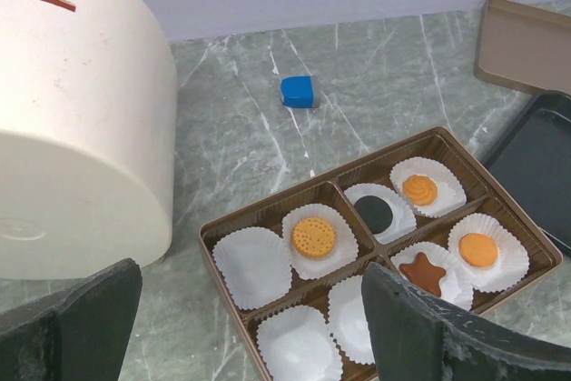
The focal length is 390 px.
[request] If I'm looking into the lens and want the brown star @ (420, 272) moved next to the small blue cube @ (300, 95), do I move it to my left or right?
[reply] right
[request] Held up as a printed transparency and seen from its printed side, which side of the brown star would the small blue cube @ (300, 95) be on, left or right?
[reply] left
